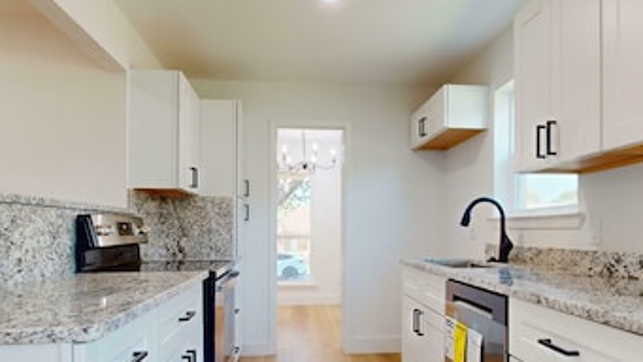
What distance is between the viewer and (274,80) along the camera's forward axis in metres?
4.10

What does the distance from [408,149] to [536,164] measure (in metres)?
2.08

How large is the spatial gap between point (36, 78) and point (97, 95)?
12.9 inches

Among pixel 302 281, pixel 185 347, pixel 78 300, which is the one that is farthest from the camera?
pixel 302 281

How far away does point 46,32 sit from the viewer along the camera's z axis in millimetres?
2811

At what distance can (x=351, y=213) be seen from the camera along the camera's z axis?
4072 mm

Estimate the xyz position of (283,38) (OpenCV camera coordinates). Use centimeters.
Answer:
(-25, -93, 324)

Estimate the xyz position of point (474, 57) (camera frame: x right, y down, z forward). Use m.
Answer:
(1.13, -0.89, 3.55)

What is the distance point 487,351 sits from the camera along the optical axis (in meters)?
1.70

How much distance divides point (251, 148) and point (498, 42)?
2.08 m

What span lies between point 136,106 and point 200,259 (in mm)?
1172

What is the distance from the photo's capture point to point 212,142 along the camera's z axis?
3.70 metres

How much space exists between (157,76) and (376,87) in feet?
6.34

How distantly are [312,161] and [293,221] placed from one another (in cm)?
99

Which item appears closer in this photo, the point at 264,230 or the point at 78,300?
the point at 78,300

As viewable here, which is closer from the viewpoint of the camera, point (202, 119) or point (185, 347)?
point (185, 347)

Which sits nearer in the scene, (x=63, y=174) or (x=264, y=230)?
(x=63, y=174)

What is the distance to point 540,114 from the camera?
2.09m

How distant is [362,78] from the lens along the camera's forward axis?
401 cm

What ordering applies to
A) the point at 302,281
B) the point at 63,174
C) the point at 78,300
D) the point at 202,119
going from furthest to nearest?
the point at 302,281, the point at 202,119, the point at 63,174, the point at 78,300

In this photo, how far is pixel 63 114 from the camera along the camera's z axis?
2777 mm

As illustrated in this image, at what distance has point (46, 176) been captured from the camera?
107 inches

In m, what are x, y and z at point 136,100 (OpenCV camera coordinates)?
(-1.13, -0.47, 2.95)
